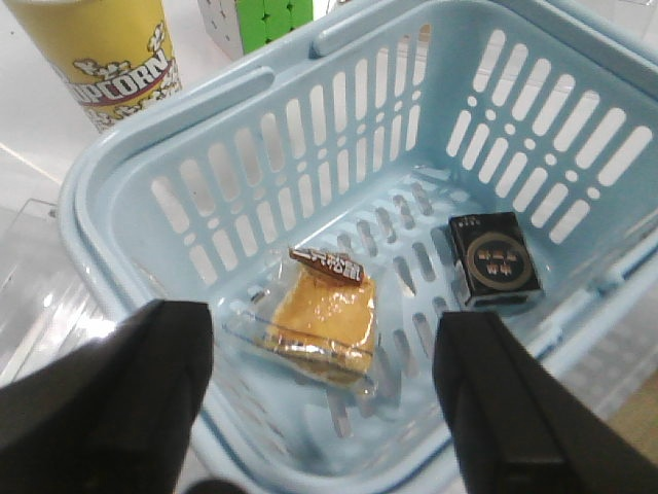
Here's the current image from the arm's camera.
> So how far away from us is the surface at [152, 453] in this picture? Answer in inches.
2.9 inches.
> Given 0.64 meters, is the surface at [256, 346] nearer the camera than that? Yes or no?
Yes.
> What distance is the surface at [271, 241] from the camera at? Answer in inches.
16.0 inches.
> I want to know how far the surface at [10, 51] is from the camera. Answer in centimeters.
56.7 centimeters.
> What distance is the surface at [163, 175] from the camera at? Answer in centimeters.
28.4 centimeters.
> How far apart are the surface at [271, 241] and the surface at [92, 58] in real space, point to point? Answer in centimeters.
19.3 centimeters.
